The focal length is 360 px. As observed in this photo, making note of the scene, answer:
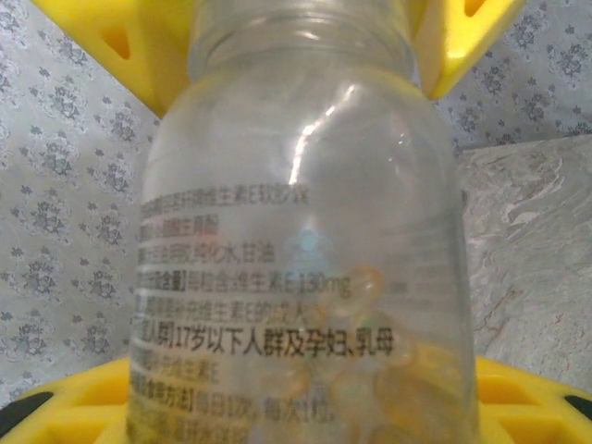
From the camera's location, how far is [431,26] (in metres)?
0.075

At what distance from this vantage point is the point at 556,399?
6.1cm

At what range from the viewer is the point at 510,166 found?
566 millimetres

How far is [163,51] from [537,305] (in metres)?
0.381

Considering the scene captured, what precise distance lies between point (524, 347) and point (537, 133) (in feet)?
1.662

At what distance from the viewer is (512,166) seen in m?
0.562

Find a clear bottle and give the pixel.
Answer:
(305, 231)

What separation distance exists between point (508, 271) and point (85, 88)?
2.112ft

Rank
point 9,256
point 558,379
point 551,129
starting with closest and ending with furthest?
1. point 558,379
2. point 9,256
3. point 551,129

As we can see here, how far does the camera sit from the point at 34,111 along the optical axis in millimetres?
516

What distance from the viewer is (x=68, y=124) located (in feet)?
1.794

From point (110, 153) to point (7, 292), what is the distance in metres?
0.248

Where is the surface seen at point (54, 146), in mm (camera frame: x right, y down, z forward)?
(-365, -113, 532)

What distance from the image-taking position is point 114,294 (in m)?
0.590

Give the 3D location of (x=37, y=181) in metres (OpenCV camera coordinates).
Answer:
(-0.379, -0.059, 0.517)

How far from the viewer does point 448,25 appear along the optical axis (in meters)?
0.066

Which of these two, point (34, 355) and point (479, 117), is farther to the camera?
point (479, 117)

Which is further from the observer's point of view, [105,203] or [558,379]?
[105,203]
